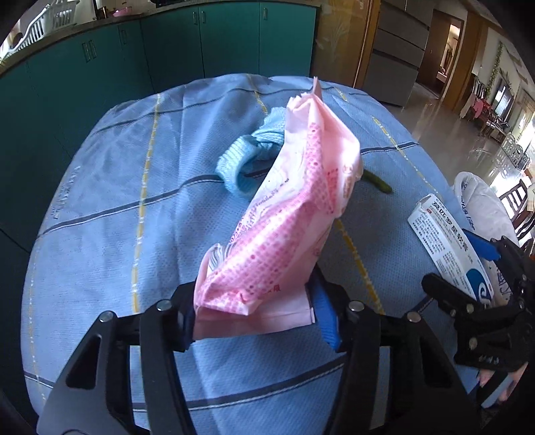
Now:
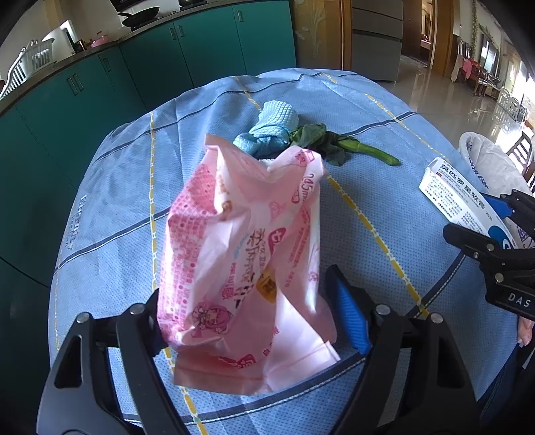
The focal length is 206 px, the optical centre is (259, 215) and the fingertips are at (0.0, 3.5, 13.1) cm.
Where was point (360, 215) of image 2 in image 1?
[345, 235]
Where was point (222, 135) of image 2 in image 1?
[225, 132]
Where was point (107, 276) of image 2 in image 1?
[89, 253]
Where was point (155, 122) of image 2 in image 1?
[160, 105]
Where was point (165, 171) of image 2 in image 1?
[161, 157]
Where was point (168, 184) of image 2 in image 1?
[163, 171]
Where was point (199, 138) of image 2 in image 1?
[201, 131]
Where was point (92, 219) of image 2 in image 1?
[81, 191]
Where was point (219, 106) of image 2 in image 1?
[227, 102]
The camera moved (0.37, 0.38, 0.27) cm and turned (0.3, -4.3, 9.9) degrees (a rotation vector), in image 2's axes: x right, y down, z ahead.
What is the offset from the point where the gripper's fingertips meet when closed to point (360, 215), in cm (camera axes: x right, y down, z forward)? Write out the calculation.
Match in image 1: (345, 235)
Lens distortion: small
Corrected for the turn = (345, 235) rotated by (-0.3, 4.3, -9.9) degrees = (366, 220)
Disparity in x = 366 − 360 = 6 px, too small to triangulate
Depth ≈ 13.8 cm
Right of the camera ≈ 7.4 cm
Down from the camera ≈ 0.0 cm
Offset = (right, down, depth) − fingertips = (7.4, 0.0, 13.8) − (0.0, 3.5, 13.1) = (7.4, -3.5, 0.7) cm
Is that point where the fingertips would close? no
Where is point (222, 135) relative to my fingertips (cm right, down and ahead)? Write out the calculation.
Match in image 1: (225, 132)
Lens distortion: small
Corrected for the turn = (225, 132) rotated by (-0.3, 4.3, -9.9) degrees = (227, 140)
Disparity in x = 227 − 222 = 5 px, too small to triangulate
Depth ≈ 20.5 cm
Right of the camera ≈ -3.9 cm
Down from the camera ≈ -8.5 cm
Offset = (right, down, depth) − fingertips = (-3.9, -8.5, 20.5) − (0.0, 3.5, 13.1) = (-3.9, -12.0, 7.4) cm
Is that point where the fingertips would close? no
